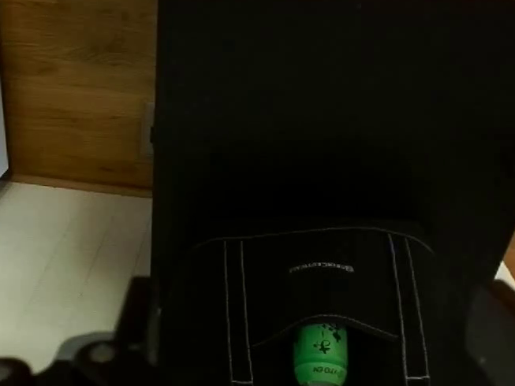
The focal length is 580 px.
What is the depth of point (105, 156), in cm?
138.7
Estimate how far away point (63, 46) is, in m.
1.247
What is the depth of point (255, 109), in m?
0.785
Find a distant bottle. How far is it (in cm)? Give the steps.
Location: (320, 361)
Endpoints: (295, 372), (346, 372)
Span in pixels = 346 − 295 = 51 px
Real span ≈ 5.9 cm
Depth = focal length × real span / span in pixels = 580 × 5.9 / 51 = 67.1 cm
